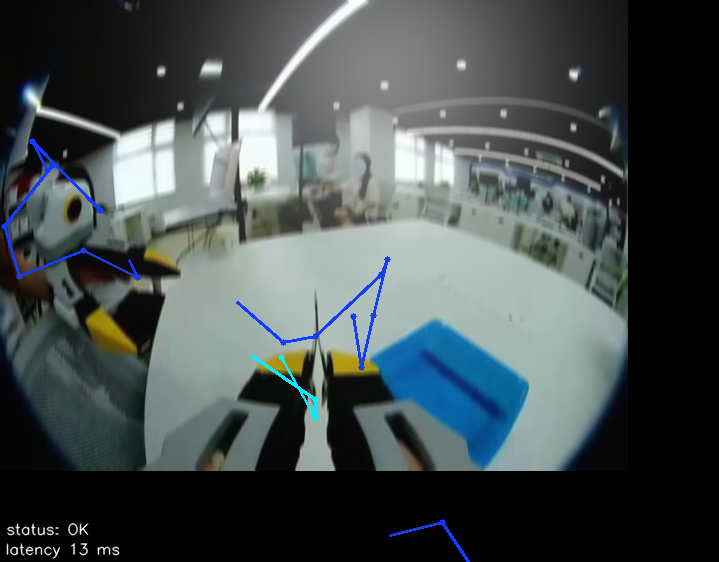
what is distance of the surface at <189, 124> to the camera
3.149 meters

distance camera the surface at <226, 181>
0.671 meters

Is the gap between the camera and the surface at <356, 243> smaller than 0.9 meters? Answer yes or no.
yes

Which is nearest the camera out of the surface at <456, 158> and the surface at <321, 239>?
the surface at <321, 239>

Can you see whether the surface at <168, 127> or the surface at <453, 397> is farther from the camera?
the surface at <168, 127>

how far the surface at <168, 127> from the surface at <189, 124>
0.518 meters

